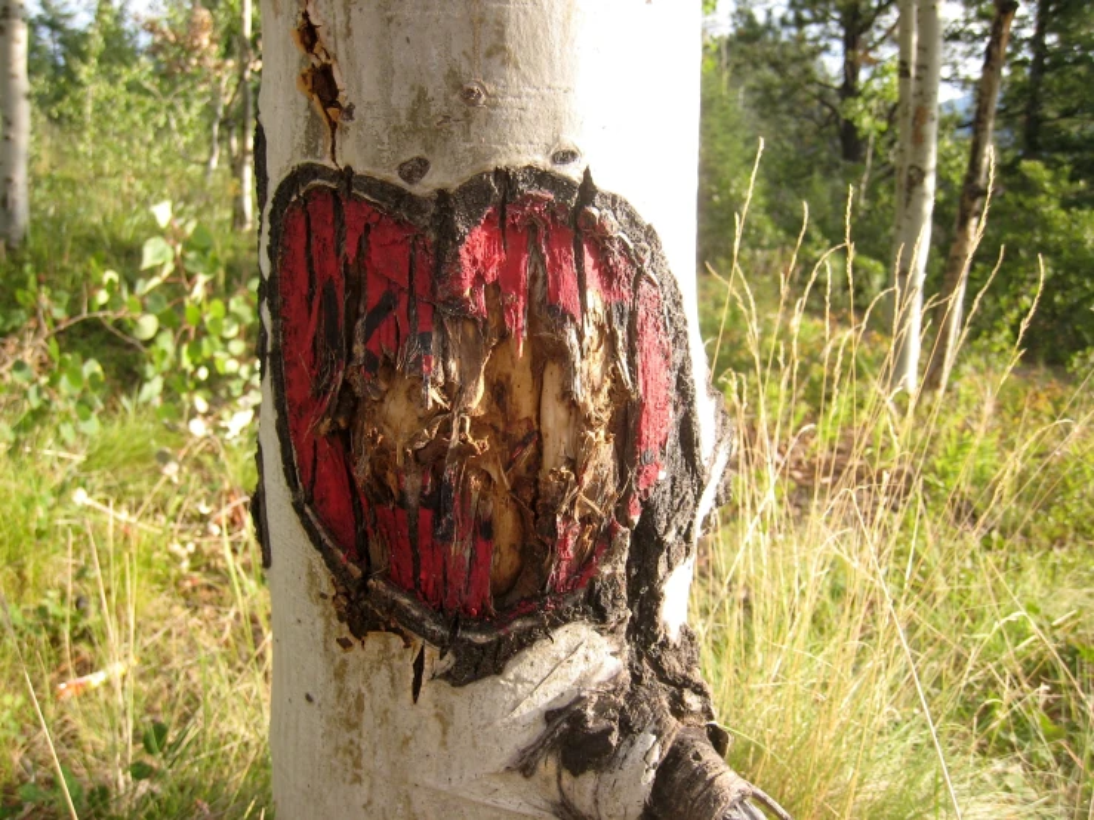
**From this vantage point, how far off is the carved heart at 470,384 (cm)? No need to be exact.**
Depth: 62 centimetres.

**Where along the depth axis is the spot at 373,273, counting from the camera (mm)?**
The camera is 617 millimetres from the spot at 373,273.

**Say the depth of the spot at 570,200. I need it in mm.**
Its depth is about 608 millimetres.

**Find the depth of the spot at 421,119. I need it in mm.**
590 millimetres from the camera.

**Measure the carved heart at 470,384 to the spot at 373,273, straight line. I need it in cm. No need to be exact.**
7 centimetres or so.

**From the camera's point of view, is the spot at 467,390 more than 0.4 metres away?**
yes

